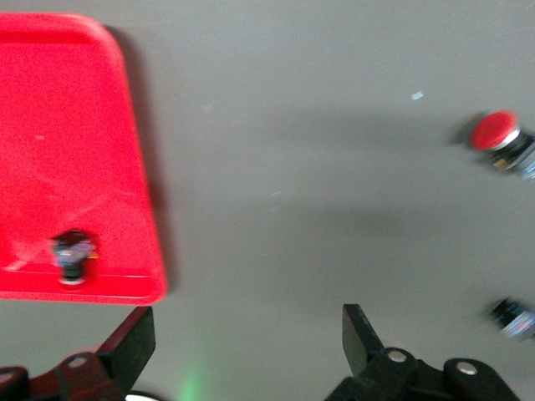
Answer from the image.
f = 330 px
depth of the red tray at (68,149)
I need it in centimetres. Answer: approximately 35.8 centimetres
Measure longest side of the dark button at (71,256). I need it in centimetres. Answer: approximately 6.9 centimetres
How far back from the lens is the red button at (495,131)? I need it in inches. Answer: approximately 11.8 inches
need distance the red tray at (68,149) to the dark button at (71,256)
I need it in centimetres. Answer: approximately 12.6 centimetres
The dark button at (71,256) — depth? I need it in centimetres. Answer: approximately 38.5 centimetres
